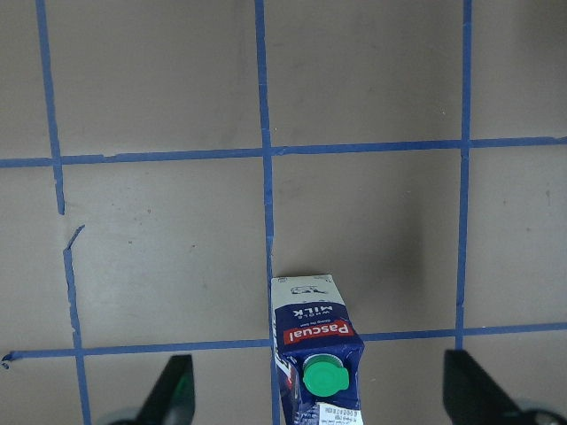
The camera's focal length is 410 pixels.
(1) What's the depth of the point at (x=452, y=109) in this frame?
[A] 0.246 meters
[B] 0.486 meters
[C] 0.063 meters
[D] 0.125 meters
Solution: [B]
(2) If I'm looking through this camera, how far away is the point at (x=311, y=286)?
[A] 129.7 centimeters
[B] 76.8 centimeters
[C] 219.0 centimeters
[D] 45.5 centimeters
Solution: [D]
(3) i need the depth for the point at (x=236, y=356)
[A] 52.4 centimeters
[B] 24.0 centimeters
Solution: [A]
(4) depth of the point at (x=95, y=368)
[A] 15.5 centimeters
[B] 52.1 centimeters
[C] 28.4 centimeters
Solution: [B]
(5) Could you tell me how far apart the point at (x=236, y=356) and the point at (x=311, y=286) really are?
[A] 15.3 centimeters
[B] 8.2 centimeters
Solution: [A]
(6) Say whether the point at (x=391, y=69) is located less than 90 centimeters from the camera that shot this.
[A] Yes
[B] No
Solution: [A]
